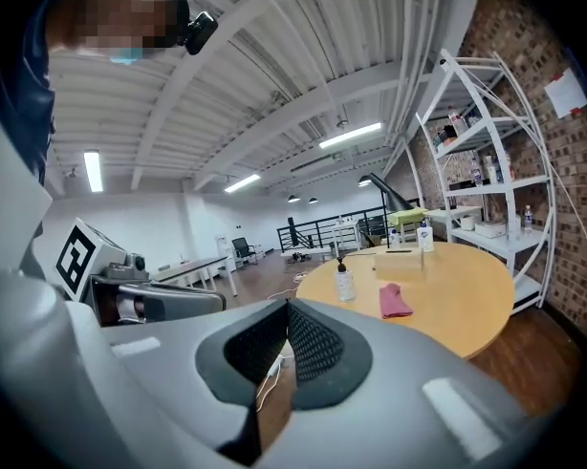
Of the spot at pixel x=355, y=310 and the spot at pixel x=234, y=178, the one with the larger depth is the spot at pixel x=234, y=178.
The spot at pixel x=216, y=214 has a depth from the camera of 3.92 m.
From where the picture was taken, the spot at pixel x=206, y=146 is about 2.25 m away.
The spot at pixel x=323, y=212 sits 4.70 m from the camera.
